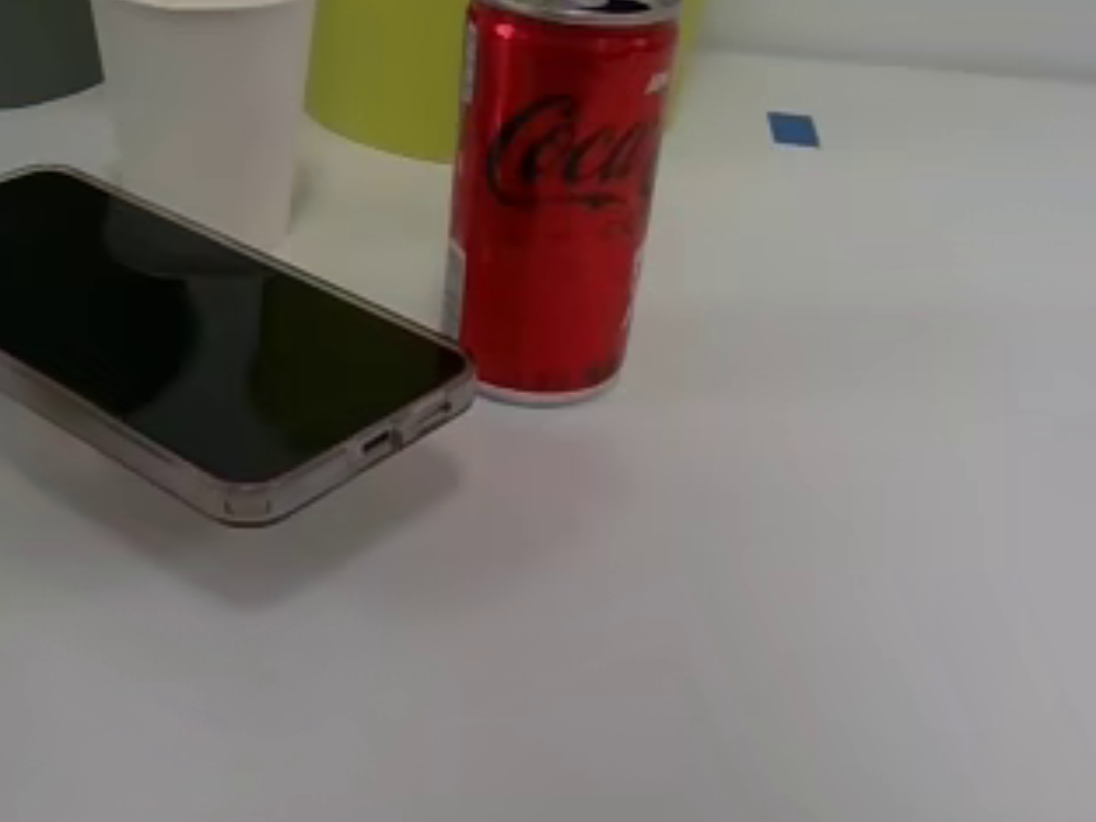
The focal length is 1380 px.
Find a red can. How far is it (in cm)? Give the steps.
Position in the image: (562, 92)
Opposite edges: (458, 170), (649, 190)
Size in pixels = sqrt((649 - 458)^2 + (190 - 170)^2) = 192 px
Physical size: about 4.8 cm
Distance = focal length * physical size / size in pixels = 1380 * 4.8 / 192 = 34.5 cm
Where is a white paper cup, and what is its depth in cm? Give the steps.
Position in the image: (208, 75)
Opposite edges: (102, 73), (303, 102)
Size in pixels = sqrt((303 - 102)^2 + (102 - 73)^2) = 203 px
Physical size: about 6.0 cm
Distance = focal length * physical size / size in pixels = 1380 * 6.0 / 203 = 40.8 cm
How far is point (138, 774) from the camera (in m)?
0.260
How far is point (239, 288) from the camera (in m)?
0.340
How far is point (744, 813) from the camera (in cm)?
26.1
